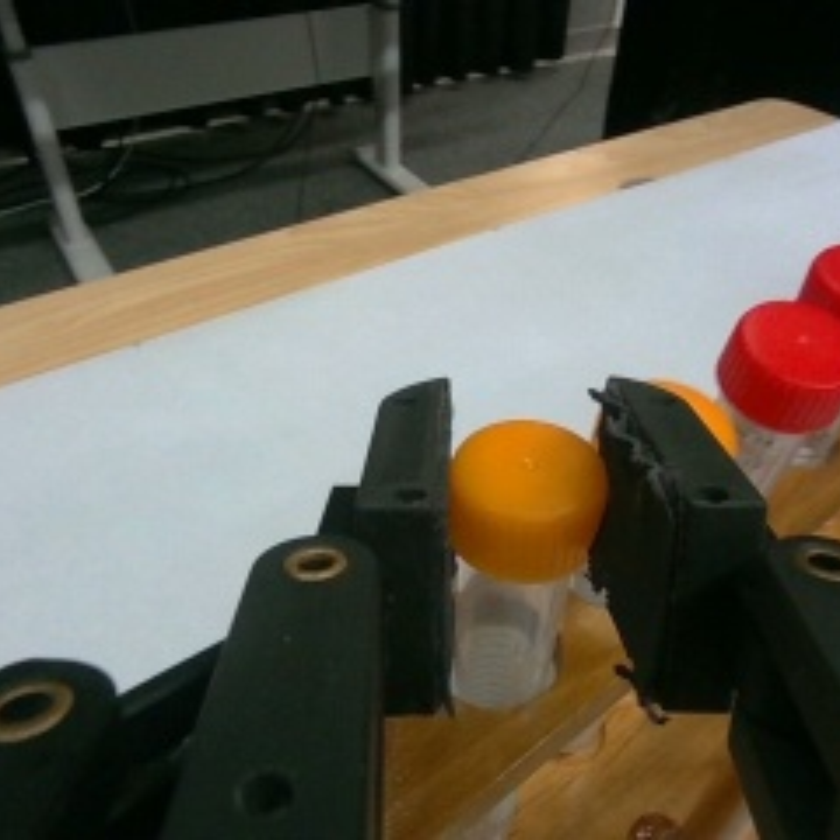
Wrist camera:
5 cm: is the test tube at (792, 358) wider than that? Answer yes or no. -> no
i need the depth for the orange-capped tube at (530, 488)
Round it. Tell me briefly. -> The orange-capped tube at (530, 488) is at a depth of 9 cm.
What's the distance to the test tube at (792, 358) from the camera position? Round it. Tell me briefly. -> Measured from the camera, the test tube at (792, 358) is 12 cm away.
